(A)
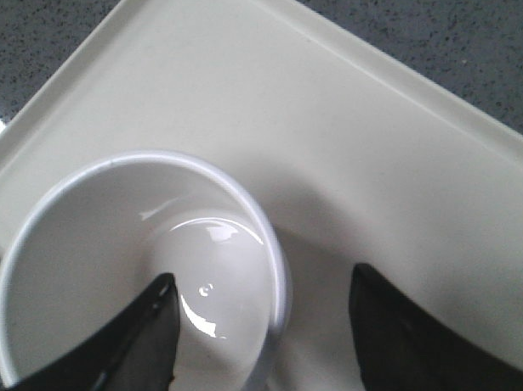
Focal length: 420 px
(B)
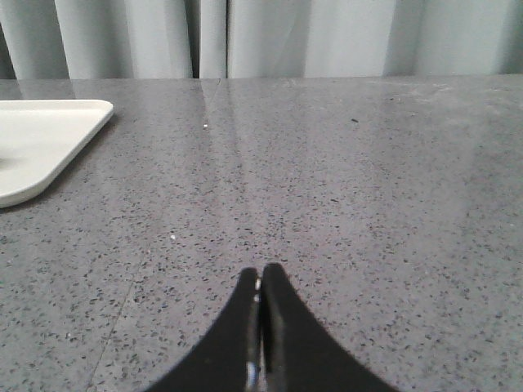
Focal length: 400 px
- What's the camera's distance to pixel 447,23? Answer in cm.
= 57.7
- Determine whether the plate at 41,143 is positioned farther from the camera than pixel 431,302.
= yes
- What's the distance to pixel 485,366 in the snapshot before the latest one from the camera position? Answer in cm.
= 6.8
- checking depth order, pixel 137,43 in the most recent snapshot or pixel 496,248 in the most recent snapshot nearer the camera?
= pixel 496,248 in the most recent snapshot
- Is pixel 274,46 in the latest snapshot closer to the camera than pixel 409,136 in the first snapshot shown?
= no
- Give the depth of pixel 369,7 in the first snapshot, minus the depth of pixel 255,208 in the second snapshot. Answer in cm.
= -5.0
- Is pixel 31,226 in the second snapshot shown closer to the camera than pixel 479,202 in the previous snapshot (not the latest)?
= no
